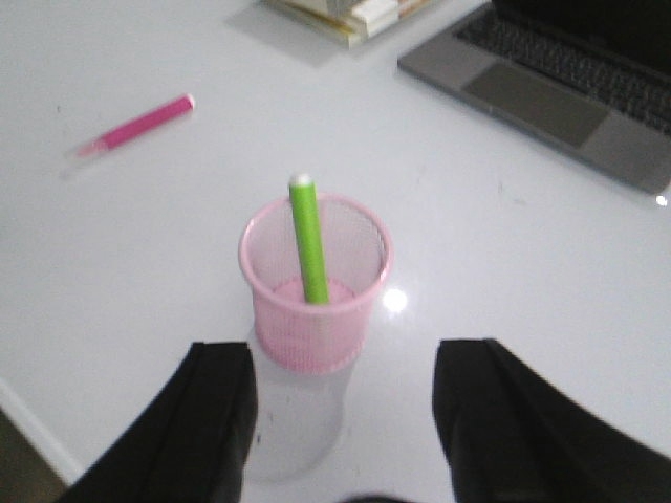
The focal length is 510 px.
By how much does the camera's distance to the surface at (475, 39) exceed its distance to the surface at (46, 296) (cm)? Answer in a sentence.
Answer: The front-to-back separation from the surface at (46, 296) back to the surface at (475, 39) is 22.6 cm.
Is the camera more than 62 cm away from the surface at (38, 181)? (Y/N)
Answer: N
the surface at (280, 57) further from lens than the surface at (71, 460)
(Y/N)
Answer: Y
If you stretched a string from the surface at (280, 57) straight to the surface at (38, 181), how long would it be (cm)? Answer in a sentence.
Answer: The segment joining the surface at (280, 57) and the surface at (38, 181) has a length of 28.1 cm.
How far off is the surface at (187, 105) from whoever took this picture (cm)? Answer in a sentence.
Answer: Looking through the camera, the surface at (187, 105) is about 50.5 cm away.
